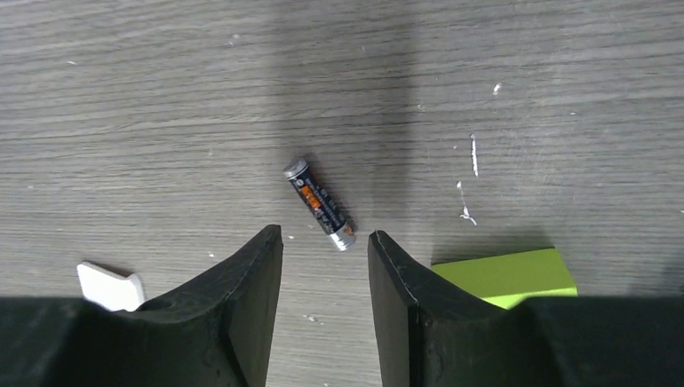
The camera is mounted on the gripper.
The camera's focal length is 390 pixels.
Query: How far off is the spot at [439, 186] from whoever took this picture?
Result: Roughly 15.1 centimetres
Query: Check which of the spot at [61, 81] and the spot at [407, 51] is farther from the camera.
Result: The spot at [61, 81]
Query: Is the spot at [84, 114] less than 7 centimetres from the camera? (yes/no)
Result: No
Query: Range to the spot at [347, 329]?
Result: Roughly 19.7 centimetres
Query: What depth does the camera see the spot at [139, 27] at?
Result: Roughly 14.0 centimetres
